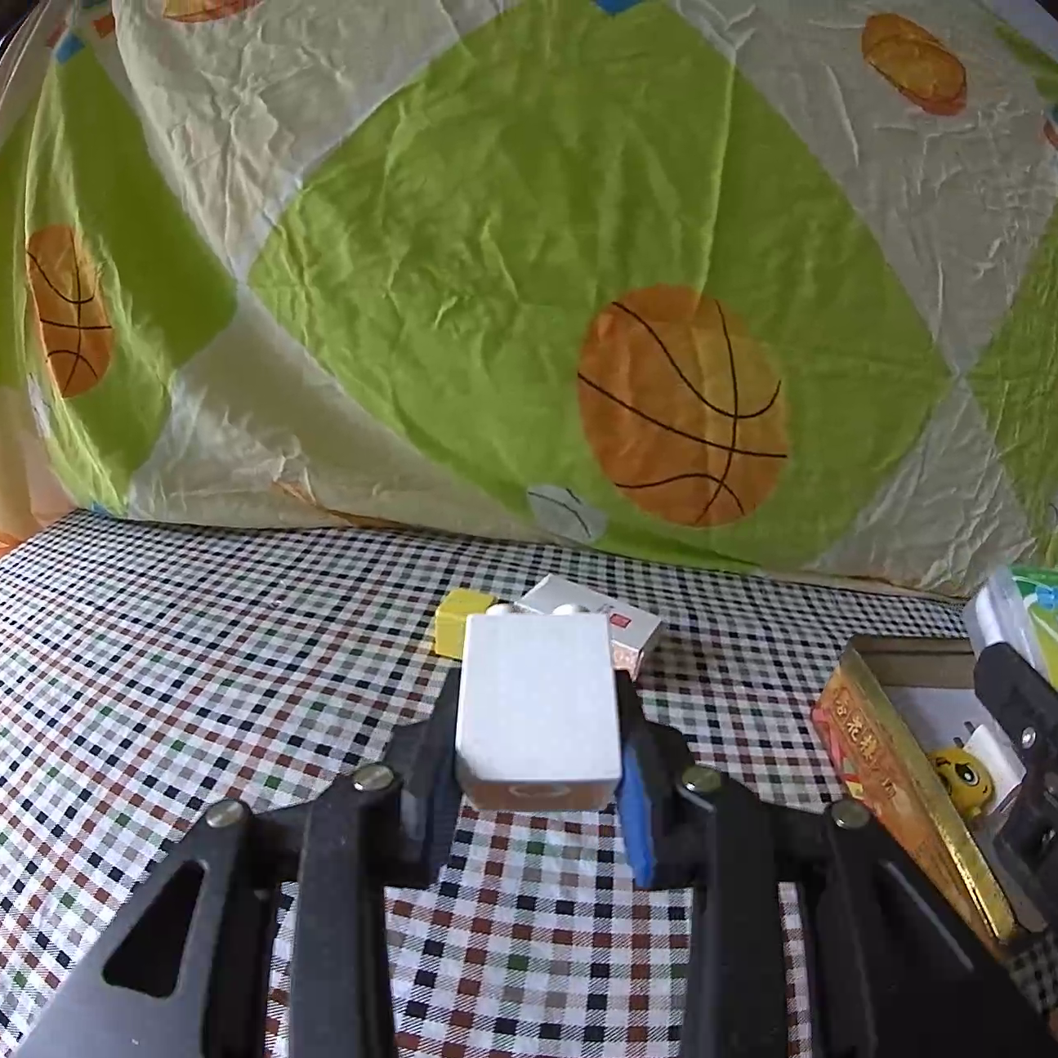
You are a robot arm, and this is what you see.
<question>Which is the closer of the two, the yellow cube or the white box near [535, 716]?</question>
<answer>the white box</answer>
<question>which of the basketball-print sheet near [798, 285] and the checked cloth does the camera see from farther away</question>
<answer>the basketball-print sheet</answer>
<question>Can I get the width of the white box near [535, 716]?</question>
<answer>3.1 centimetres</answer>
